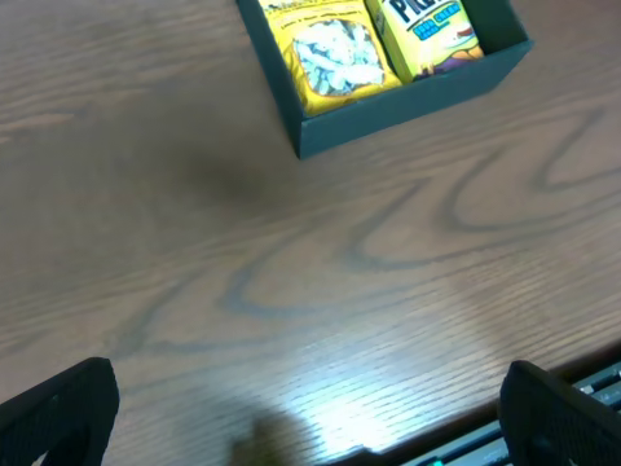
[INFO] the yellow packet near x=322, y=27 horizontal side vs hand: right
[INFO] the yellow packet near x=322, y=27 depth (centimeters): 37.4
